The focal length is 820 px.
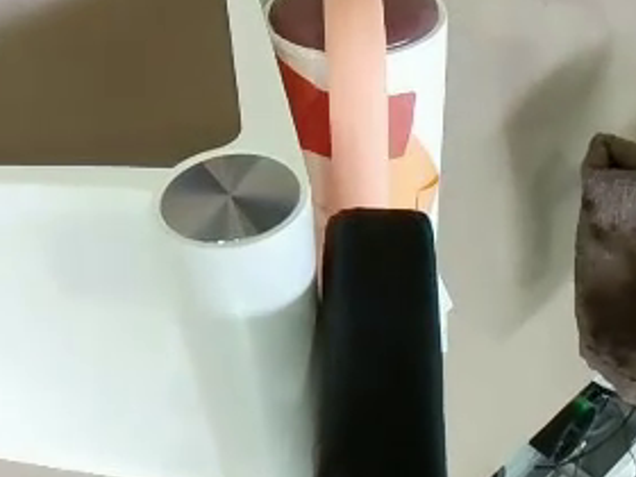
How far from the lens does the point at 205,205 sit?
5.05 inches

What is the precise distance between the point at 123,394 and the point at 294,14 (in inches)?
3.73

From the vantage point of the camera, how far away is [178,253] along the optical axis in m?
0.13

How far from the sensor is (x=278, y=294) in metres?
0.13

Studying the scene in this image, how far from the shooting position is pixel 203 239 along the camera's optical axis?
12.3 cm

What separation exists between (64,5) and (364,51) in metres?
0.07

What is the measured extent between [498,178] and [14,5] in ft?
0.79

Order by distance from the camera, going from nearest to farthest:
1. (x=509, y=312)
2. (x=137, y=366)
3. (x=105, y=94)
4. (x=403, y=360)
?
(x=403, y=360) < (x=137, y=366) < (x=105, y=94) < (x=509, y=312)

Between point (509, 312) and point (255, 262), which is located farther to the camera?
point (509, 312)

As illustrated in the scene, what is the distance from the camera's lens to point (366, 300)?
0.13 m

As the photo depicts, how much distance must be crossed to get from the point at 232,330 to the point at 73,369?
0.06 metres

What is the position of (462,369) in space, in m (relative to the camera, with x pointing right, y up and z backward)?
(0.079, -0.070, -0.439)

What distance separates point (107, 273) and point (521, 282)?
318mm

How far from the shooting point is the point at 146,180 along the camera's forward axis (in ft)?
0.46

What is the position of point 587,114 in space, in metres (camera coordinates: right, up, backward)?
(0.134, 0.064, -0.394)

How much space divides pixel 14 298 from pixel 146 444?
0.171 feet

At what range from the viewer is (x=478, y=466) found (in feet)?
1.78

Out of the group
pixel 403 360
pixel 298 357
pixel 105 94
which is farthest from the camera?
pixel 105 94

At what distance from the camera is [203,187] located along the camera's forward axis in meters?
0.13

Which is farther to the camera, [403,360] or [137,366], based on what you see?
[137,366]

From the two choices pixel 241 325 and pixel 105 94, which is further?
pixel 105 94

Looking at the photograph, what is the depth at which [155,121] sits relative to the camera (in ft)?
0.72

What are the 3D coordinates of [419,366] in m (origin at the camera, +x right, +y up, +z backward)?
(0.015, -0.019, -0.118)
